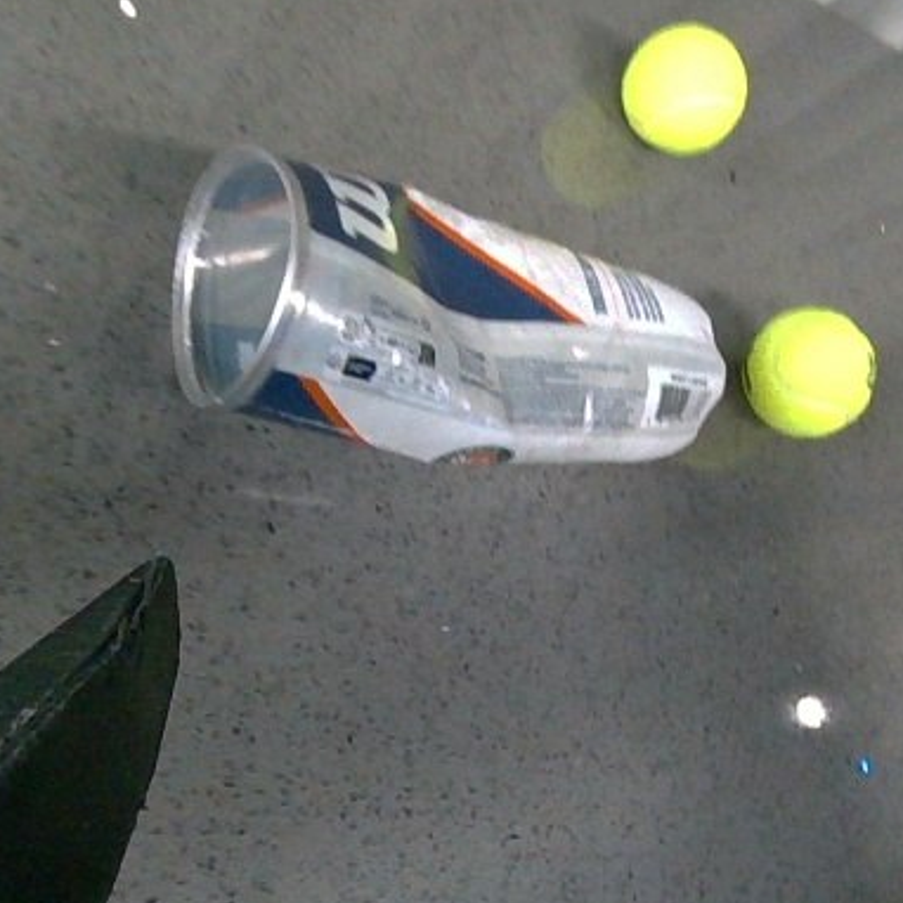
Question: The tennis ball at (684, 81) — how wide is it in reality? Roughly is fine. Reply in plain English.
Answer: The estimated width of the tennis ball at (684, 81) is 6 cm.

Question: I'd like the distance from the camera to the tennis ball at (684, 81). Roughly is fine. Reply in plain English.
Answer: The camera is separated from the tennis ball at (684, 81) by 49 cm.

